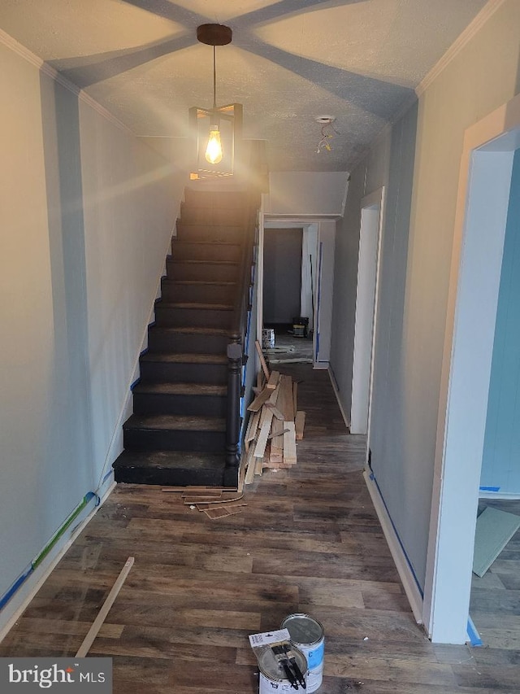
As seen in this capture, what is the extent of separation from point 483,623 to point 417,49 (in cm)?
250

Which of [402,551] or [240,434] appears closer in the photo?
[402,551]

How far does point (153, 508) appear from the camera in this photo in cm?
322

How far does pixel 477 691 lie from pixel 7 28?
10.2ft

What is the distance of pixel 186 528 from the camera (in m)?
2.99

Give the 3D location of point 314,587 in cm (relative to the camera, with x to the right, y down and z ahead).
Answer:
(27, 120, 248)

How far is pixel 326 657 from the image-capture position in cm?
205

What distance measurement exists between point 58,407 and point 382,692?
1984 millimetres

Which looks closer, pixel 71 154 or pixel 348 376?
pixel 71 154

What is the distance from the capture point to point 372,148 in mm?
3771

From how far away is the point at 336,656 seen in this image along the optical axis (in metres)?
2.05

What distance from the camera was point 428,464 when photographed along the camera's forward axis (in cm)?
223

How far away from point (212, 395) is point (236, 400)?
48 centimetres

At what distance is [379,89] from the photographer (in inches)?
99.4

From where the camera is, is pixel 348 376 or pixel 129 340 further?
pixel 348 376

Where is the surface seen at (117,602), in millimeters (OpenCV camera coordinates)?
(-676, 1209, 2348)

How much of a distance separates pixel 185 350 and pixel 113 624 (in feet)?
7.89

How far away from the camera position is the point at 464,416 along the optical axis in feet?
6.45

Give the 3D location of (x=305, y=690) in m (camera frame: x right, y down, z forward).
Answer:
(0.16, 1.22, 1.76)

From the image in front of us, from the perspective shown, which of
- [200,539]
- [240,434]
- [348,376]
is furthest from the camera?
[348,376]

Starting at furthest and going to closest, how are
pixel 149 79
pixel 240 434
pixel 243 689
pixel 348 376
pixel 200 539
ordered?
pixel 348 376, pixel 240 434, pixel 200 539, pixel 149 79, pixel 243 689

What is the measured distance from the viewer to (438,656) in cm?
206

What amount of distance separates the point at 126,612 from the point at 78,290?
1.70m
